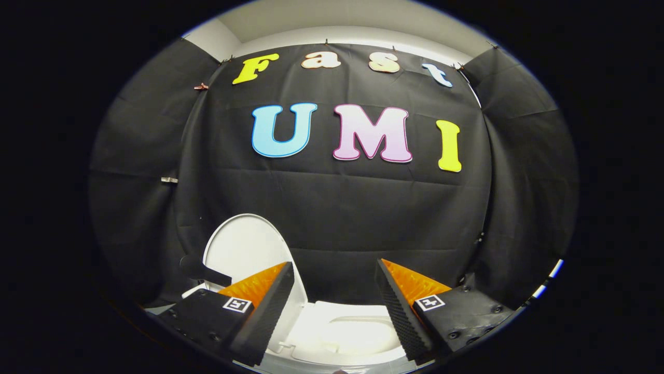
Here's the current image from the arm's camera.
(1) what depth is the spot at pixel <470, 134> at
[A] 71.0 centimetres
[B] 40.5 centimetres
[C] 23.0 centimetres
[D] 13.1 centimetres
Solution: A
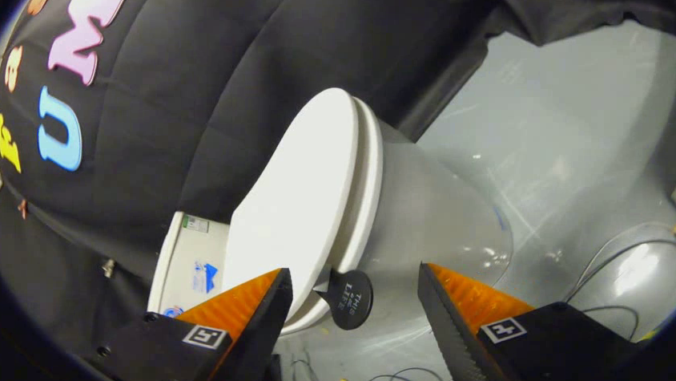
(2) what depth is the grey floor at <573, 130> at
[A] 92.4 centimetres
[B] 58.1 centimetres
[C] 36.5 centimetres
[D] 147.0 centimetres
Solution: C
